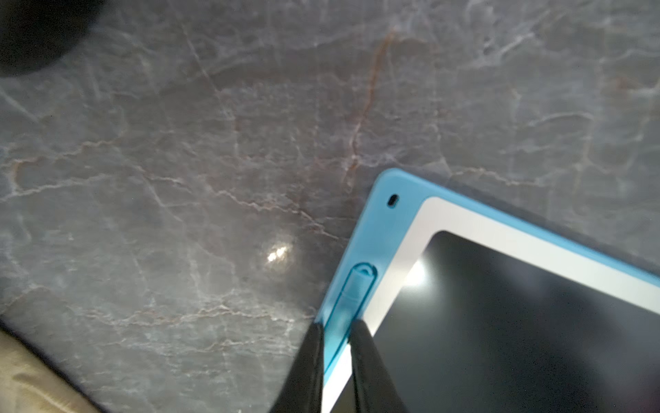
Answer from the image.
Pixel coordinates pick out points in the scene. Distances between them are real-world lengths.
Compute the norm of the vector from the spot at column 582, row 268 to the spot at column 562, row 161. Around 38 mm, point to point.
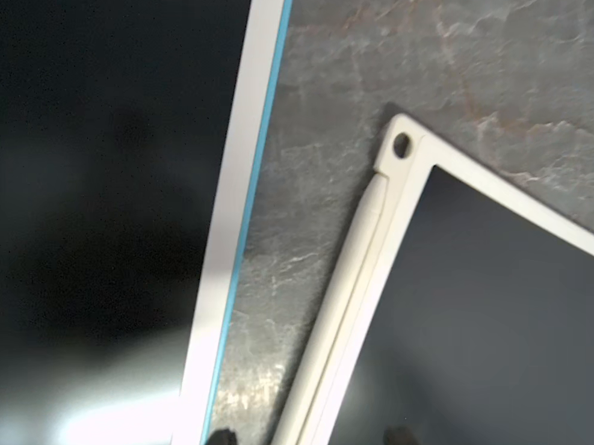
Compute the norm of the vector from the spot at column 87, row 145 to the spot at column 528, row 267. Around 178 mm, point to point.
